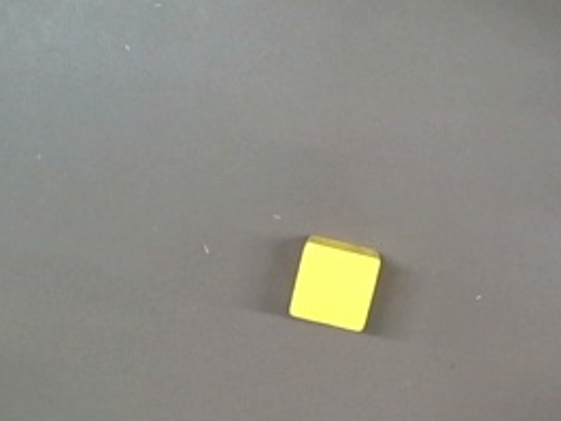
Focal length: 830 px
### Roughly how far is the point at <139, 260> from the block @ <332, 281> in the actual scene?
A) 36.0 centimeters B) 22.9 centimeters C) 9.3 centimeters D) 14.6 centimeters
D

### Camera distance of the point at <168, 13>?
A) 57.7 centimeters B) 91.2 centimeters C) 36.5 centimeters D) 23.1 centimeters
A

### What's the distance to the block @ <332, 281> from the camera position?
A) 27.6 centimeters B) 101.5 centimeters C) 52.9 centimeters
C

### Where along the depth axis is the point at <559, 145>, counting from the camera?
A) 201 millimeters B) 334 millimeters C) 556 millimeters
C

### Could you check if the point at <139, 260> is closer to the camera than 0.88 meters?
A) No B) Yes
B

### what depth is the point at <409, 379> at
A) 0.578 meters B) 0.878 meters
A

